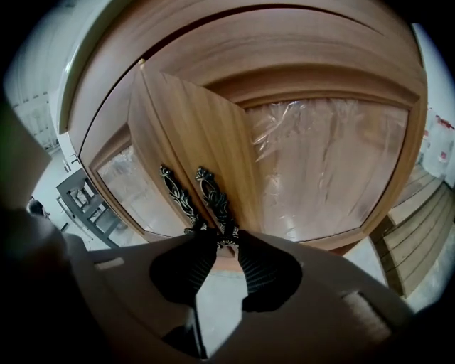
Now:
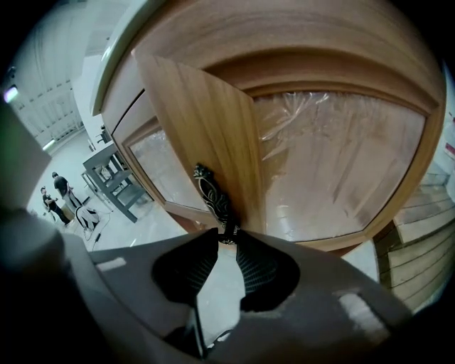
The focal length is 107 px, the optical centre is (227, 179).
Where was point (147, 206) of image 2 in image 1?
[128, 232]
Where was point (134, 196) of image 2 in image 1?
[113, 222]
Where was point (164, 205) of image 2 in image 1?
[142, 234]
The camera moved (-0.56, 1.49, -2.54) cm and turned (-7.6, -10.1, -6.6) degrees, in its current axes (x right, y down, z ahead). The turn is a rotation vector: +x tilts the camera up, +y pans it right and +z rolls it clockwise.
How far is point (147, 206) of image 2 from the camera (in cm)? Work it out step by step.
In image 1: (128, 232)
Lens distortion: too large to triangulate
Depth by eye: about 106.4 cm
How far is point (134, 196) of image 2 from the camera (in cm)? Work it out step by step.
In image 1: (113, 222)
Lens distortion: too large to triangulate
Depth by eye: about 91.0 cm
